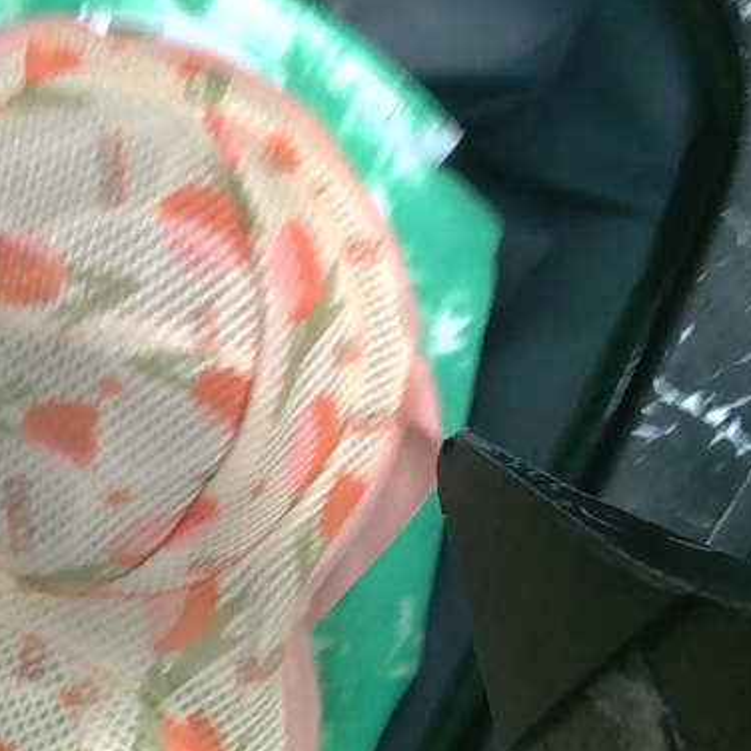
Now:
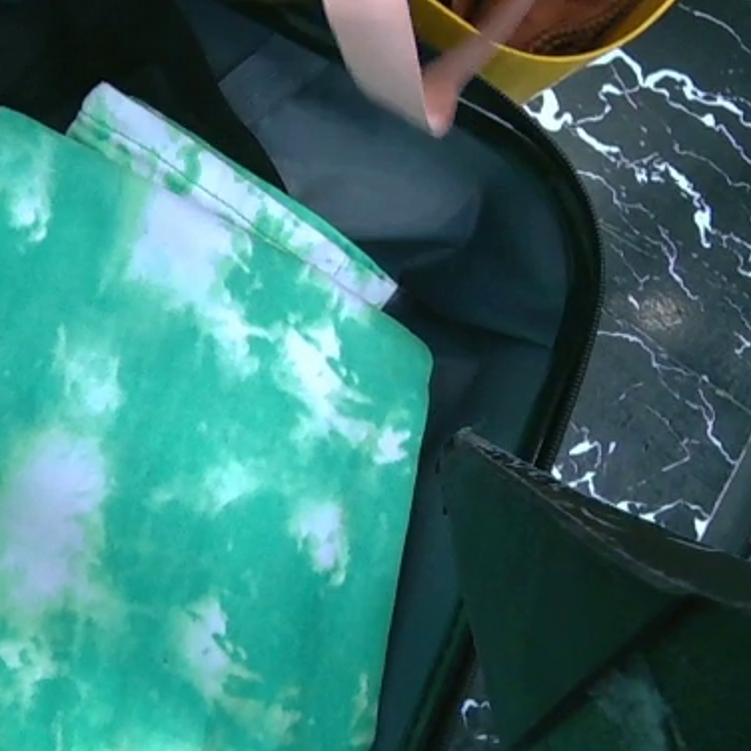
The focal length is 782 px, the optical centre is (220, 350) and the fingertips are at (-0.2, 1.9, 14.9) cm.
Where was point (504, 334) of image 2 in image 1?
[593, 200]
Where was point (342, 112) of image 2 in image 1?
out of view
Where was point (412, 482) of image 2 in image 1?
[470, 378]
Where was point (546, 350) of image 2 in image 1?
[649, 225]
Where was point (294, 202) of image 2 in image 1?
[339, 24]
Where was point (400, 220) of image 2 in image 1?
[473, 54]
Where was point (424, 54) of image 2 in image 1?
out of view
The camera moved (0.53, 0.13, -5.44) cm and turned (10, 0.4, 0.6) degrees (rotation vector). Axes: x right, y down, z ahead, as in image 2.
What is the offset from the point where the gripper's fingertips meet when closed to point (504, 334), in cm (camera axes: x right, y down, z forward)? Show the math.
Match in image 1: (593, 200)
Lens distortion: small
With the camera's turn undone = (593, 200) rotated by (-10, -0.4, -0.6) degrees = (579, 335)
Shift in x = 579 - 504 = 75 px
Pixels from centre = 579 - 220 = 359 px
Depth = (focal length * move right - pixels from centre * move ahead) / shift = (782 * 0.53 - 359 * (-5.44)) / 75 = (414.46 - (-1952.96)) / 75 = 2367.42 / 75 = 31.6 cm
Right of the camera = (x - centre x) * depth / focal length = (504 - 220) * 31.6 / 782 = 11.5 cm
Down from the camera = (y - centre y) * depth / focal length = (334 - 350) * 31.6 / 782 = -0.6 cm
Offset = (right, down, depth) - fingertips = (11.5, -0.6, 31.6) - (-0.2, 1.9, 14.9) = (11.7, -2.5, 16.7) cm
Between the fingers? no
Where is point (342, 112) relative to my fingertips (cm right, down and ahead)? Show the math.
Match in image 1: out of view, so can't triangulate
Estimated depth: about 31.0 cm
Right of the camera = (x - centre x) * depth / focal length = (342 - 220) * 31.0 / 782 = 4.8 cm
Down from the camera = (y - centre y) * depth / focal length = (112 - 350) * 31.0 / 782 = -9.4 cm
Offset = (right, down, depth) - fingertips = (4.8, -9.4, 31.0) - (-0.2, 1.9, 14.9) = (5.0, -11.3, 16.1) cm
Between the fingers? no
